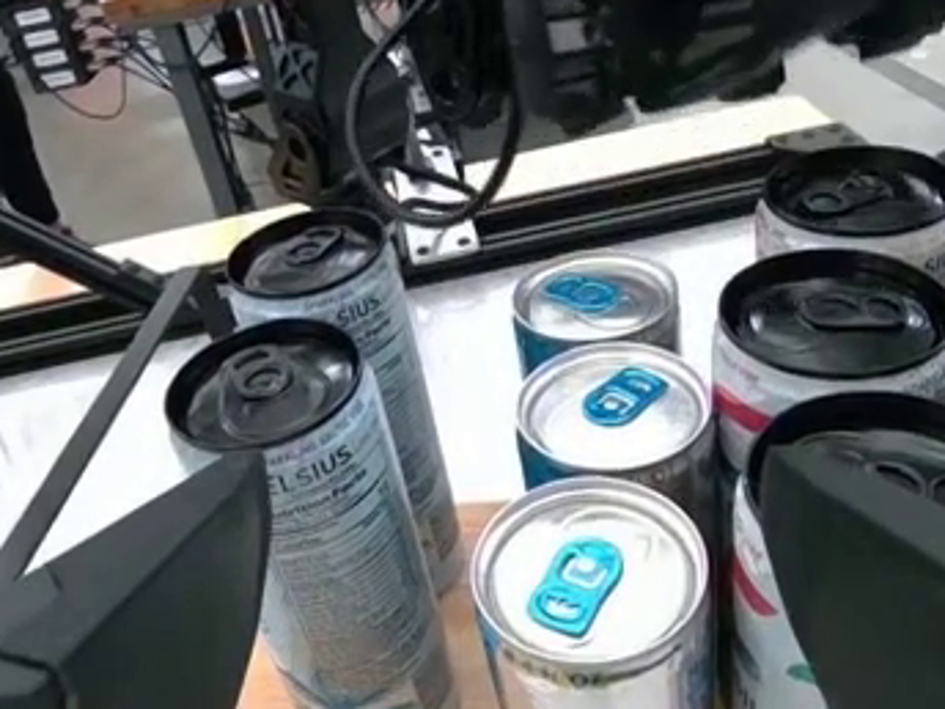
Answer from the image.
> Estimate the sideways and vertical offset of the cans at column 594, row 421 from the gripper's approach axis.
0.030 m right, 0.045 m down
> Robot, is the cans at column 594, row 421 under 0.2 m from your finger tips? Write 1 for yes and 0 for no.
1
